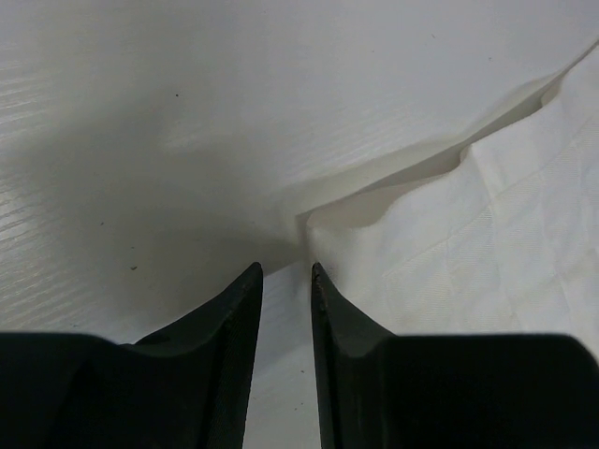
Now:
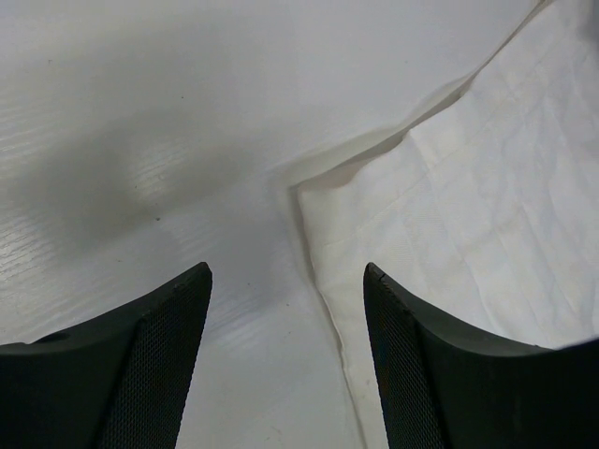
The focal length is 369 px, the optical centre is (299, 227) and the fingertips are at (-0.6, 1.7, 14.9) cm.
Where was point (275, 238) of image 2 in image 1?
[276, 278]
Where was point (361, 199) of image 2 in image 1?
[396, 236]
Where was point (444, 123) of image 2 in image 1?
[517, 139]
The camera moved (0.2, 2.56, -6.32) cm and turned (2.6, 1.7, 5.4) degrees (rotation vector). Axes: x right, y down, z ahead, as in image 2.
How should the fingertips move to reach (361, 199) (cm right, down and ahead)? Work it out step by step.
In image 1: (396, 236)
Lens distortion: small
Corrected for the turn = (396, 236) rotated by (-2.6, -1.7, -5.4) degrees = (386, 244)
Disparity in y = 244 - 199 = 45 px
Pixels from centre = 244 - 227 = 17 px
Depth = (focal length * move down - pixels from centre * move ahead) / disparity = (369 * 2.56 - 17 * (-6.32)) / 45 = (944.64 - (-107.44)) / 45 = 1052.08 / 45 = 23.4 cm
Right of the camera = (x - centre x) * depth / focal length = (361 - 299) * 23.4 / 369 = 3.9 cm
Down from the camera = (y - centre y) * depth / focal length = (199 - 227) * 23.4 / 369 = -1.8 cm
From the fingertips = (right, down, depth) - fingertips = (3.9, -1.8, 23.4) - (-0.6, 1.7, 14.9) = (4.5, -3.5, 8.5) cm
Would the fingertips close on that exact spot? no
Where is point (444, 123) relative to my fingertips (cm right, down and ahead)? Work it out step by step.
In image 1: (517, 139)
Lens distortion: small
Corrected for the turn = (517, 139) rotated by (-2.6, -1.7, -5.4) degrees = (492, 139)
Disparity in x = 492 - 444 = 48 px
Pixels from centre = 492 - 299 = 193 px
Depth = (focal length * move right - pixels from centre * move ahead) / disparity = (369 * 0.2 - 193 * (-6.32)) / 48 = (73.8 - (-1219.76)) / 48 = 1293.56 / 48 = 26.9 cm
Right of the camera = (x - centre x) * depth / focal length = (444 - 299) * 26.9 / 369 = 10.6 cm
Down from the camera = (y - centre y) * depth / focal length = (123 - 227) * 26.9 / 369 = -7.6 cm
From the fingertips = (right, down, depth) - fingertips = (10.6, -7.6, 26.9) - (-0.6, 1.7, 14.9) = (11.2, -9.3, 12.0) cm
Would the fingertips close on that exact spot? no
